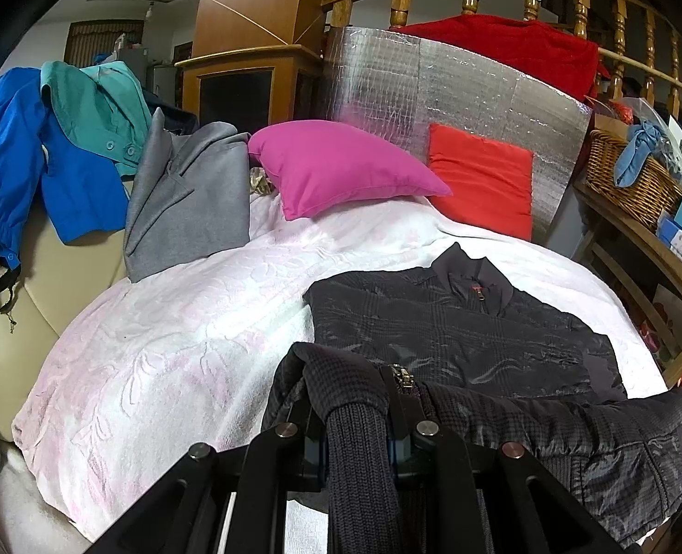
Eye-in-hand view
pixel <245, 199> distance to camera:
54.5 cm
depth to pixel <406, 312>:
34.1 cm
pixel <158, 149>-pixel <274, 126> closer to camera:
pixel <158, 149>
distance from camera to pixel <329, 294>:
35.8 cm
